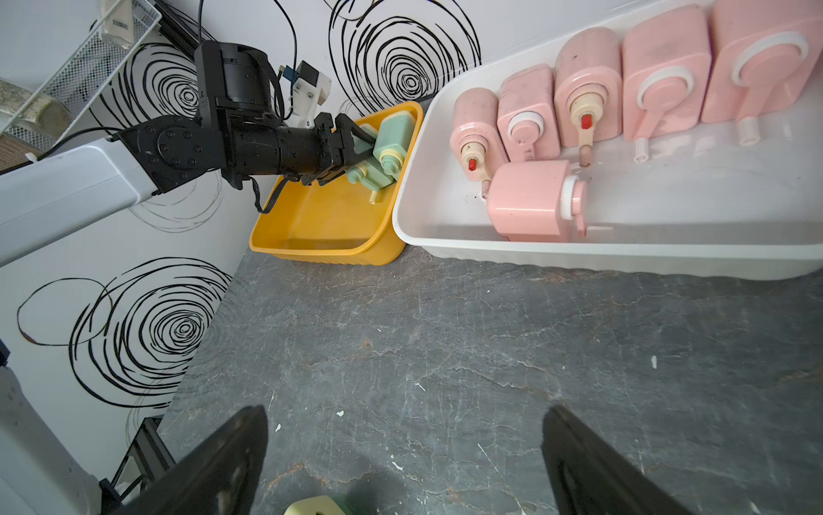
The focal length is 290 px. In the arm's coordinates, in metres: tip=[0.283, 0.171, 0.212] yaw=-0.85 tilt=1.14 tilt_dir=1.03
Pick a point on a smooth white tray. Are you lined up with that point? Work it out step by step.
Smooth white tray: pixel (716, 210)
Spot straight below the gripper: (542, 444)
Error right in the picture ≈ 0.173 m
Error up in the picture ≈ 0.150 m
Picture right, in the arm's axes = (cos(yaw), sin(yaw)) = (cos(-0.85), sin(-0.85)) = (0.660, -0.751)
Picture up, in the arm's axes = (-sin(yaw), cos(yaw)) = (0.751, 0.660)
Move = error right · picture right + error up · picture up = 0.173 · (0.660, -0.751) + 0.150 · (0.751, 0.660) = (0.227, -0.031) m
New position = tip + move = (0.283, 0.171) + (0.227, -0.031) = (0.510, 0.140) m
Distance to move = √(0.227² + (-0.031)²) = 0.229 m
Lined up (within 0.02 m)? 0.229 ≥ 0.02, so no
